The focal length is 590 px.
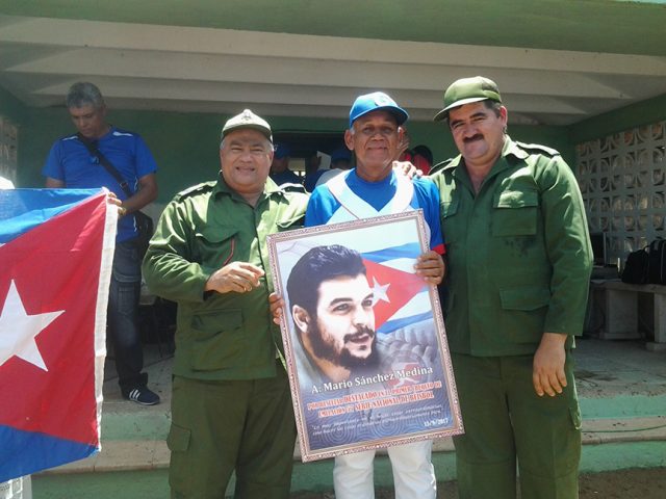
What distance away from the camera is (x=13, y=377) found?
2.24 meters

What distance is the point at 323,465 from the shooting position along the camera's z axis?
11.4 feet

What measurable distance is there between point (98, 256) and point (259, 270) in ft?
2.30

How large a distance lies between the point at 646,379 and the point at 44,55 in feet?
17.7

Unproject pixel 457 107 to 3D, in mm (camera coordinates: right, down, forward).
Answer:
(504, -575, 2391)

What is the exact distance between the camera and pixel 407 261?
2295 millimetres

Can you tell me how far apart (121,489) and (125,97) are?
152 inches

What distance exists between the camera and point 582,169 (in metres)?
7.54

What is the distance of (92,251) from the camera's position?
94.4 inches

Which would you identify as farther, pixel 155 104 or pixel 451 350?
pixel 155 104

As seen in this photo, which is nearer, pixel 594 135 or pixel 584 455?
pixel 584 455

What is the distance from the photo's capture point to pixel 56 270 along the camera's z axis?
234 centimetres

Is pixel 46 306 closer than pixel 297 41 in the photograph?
Yes

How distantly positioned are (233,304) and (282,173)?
11.2ft

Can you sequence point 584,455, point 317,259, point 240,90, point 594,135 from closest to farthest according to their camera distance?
1. point 317,259
2. point 584,455
3. point 240,90
4. point 594,135

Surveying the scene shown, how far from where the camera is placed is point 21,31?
4.27 meters

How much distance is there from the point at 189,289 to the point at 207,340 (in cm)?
24

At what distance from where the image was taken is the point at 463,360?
8.13 feet

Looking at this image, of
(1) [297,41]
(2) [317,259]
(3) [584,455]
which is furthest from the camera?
(1) [297,41]

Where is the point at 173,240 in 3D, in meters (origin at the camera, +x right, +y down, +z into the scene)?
(-0.64, -0.04, 2.37)

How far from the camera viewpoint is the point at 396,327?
227 centimetres

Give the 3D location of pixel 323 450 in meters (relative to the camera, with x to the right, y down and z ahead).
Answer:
(-0.04, 0.75, 2.21)

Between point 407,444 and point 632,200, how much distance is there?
5.58 m
